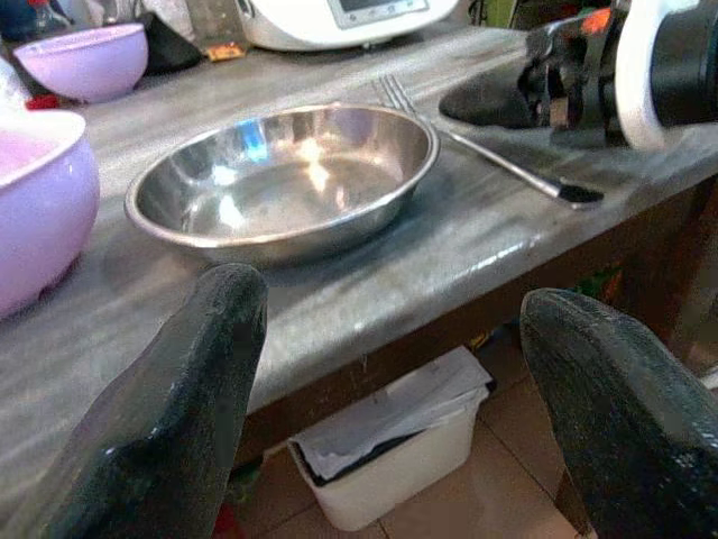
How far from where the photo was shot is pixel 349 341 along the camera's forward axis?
0.18 metres

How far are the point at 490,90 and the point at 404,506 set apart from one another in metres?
0.80

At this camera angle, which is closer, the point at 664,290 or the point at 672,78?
the point at 672,78

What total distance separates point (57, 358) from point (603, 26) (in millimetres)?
268

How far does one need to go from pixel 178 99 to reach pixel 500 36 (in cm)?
37.4

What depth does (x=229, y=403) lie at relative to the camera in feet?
0.26

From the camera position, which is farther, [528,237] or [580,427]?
[528,237]

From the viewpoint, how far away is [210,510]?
0.239 feet

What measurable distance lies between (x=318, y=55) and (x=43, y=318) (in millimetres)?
469

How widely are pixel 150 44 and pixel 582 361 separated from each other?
0.68 meters

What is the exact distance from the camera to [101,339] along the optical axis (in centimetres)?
19.2

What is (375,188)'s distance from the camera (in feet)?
0.83

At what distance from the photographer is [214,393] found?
0.07 meters

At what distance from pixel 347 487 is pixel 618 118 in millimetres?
685

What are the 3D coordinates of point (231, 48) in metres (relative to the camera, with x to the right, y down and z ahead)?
(-0.187, -0.315, 0.654)

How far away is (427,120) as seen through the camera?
13.03 inches

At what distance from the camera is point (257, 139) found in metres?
0.28

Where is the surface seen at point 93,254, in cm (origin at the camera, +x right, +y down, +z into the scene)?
(-14.6, -0.7, 24.6)

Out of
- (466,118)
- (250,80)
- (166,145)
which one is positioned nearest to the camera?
(466,118)

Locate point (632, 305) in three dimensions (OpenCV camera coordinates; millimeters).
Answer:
(278, 40, 464)

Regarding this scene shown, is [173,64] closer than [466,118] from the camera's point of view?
No

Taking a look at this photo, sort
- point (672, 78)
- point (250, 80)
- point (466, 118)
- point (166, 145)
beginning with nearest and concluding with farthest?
point (672, 78) < point (466, 118) < point (166, 145) < point (250, 80)

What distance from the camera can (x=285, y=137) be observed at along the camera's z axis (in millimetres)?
285
